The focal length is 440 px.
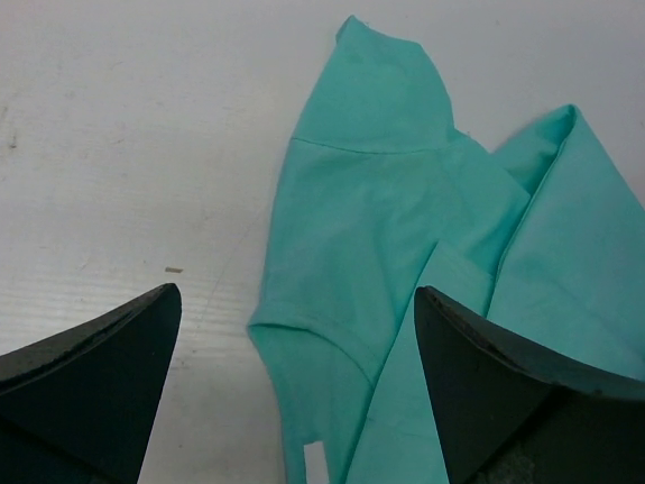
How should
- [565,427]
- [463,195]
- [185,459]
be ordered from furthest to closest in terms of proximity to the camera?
[463,195] > [185,459] > [565,427]

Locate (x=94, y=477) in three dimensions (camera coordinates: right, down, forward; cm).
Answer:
(-4.8, 5.0, 9.1)

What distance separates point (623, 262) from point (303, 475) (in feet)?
1.066

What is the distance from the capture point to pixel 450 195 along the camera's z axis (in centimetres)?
35.0

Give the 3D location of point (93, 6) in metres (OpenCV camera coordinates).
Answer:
(-0.159, -0.164, 0.300)

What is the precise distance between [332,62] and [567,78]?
24.1cm

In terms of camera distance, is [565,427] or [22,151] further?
[22,151]

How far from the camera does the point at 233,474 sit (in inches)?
10.07

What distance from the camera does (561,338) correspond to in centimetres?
34.9

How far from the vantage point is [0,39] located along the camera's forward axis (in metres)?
0.276

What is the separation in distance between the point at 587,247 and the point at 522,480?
14.27 inches

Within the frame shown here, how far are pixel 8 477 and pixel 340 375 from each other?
9.30 inches

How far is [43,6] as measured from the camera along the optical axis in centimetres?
28.9

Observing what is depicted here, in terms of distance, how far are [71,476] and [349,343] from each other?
224mm

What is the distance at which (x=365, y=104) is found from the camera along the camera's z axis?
346 millimetres

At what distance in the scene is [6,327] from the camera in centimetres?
23.9

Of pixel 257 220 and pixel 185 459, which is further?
pixel 257 220

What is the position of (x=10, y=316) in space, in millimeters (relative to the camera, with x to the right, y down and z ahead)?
(-175, 42, 241)

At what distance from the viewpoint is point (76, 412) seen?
0.084m

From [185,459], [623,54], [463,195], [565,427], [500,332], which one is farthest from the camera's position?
[623,54]

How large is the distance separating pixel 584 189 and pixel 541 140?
5.9cm

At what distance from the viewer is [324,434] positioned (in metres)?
0.276

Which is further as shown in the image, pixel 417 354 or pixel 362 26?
pixel 362 26
